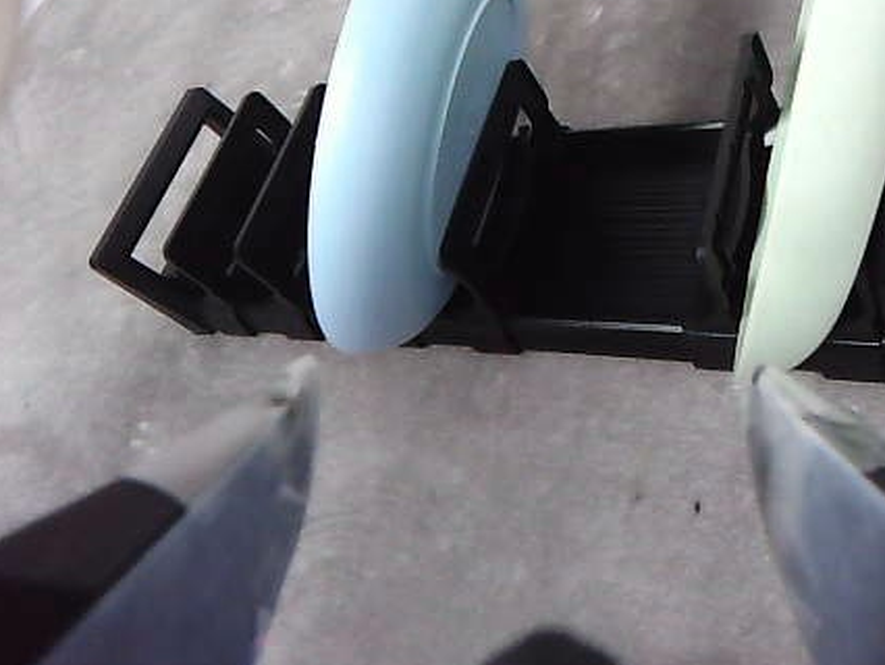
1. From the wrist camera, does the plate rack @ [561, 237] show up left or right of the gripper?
Right
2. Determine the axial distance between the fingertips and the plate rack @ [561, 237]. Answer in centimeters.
29.3 centimeters
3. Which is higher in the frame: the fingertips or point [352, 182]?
Point [352, 182]
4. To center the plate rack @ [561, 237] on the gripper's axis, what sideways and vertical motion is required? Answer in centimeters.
1.3 centimeters right / 10.0 centimeters down
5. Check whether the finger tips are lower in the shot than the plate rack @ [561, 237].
Yes
